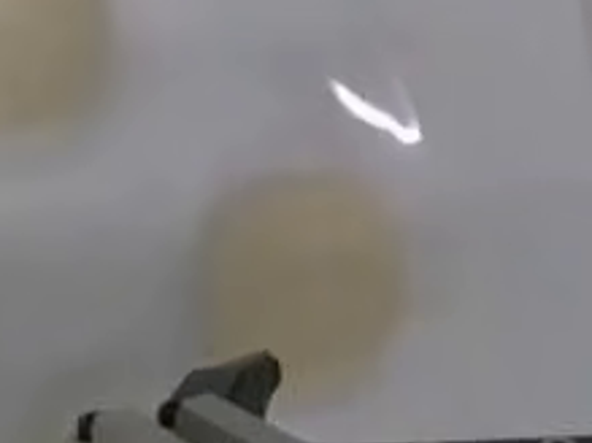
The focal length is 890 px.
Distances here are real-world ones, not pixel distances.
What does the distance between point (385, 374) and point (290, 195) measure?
0.085m

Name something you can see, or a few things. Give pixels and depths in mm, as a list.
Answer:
- baozi (304, 266): 364 mm

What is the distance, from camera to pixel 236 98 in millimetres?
356

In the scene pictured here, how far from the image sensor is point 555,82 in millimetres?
484

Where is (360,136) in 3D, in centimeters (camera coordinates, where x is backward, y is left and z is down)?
(-38.7, -2.9, -3.7)

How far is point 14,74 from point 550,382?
29.0 cm

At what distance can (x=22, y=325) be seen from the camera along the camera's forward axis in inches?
11.84

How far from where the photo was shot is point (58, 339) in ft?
1.004

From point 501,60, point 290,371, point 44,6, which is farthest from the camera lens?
point 501,60

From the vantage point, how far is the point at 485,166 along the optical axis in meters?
0.441

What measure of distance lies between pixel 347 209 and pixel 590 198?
0.178 meters

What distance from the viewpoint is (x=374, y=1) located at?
1.353ft

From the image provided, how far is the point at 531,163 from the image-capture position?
0.461 metres

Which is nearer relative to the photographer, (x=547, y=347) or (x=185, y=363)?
(x=185, y=363)

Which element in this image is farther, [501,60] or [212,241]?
[501,60]

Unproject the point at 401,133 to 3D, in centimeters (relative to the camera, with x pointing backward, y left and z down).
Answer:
(-40.3, -4.9, -4.0)

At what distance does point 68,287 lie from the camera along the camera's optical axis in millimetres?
311

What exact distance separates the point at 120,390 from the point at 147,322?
0.080 feet
